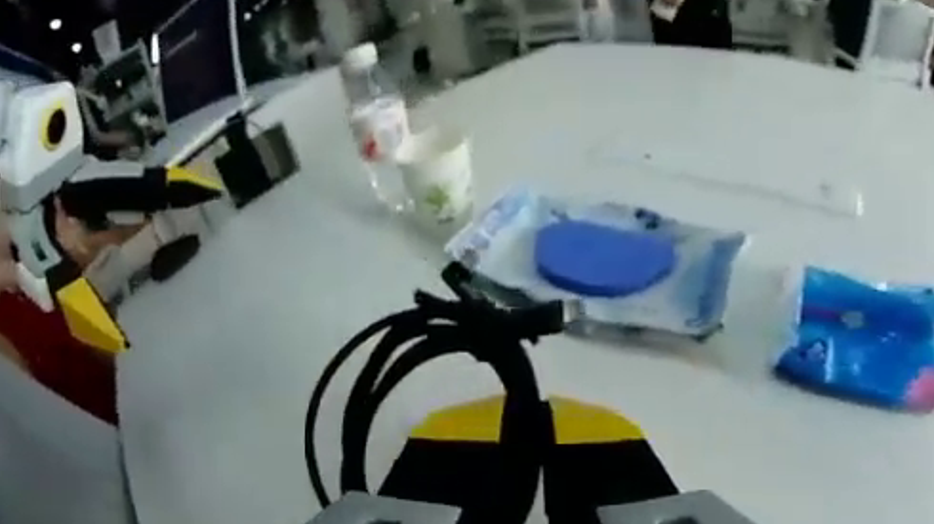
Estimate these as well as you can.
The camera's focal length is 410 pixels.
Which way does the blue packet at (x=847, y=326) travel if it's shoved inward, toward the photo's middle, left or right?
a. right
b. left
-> b
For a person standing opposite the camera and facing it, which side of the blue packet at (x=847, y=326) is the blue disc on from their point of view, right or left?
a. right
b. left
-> a
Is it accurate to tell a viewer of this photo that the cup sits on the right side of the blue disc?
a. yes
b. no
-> b
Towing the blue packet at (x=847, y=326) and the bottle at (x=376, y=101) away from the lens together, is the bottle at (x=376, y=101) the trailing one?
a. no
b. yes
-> a
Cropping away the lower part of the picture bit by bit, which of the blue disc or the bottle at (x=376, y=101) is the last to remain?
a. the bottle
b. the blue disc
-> a
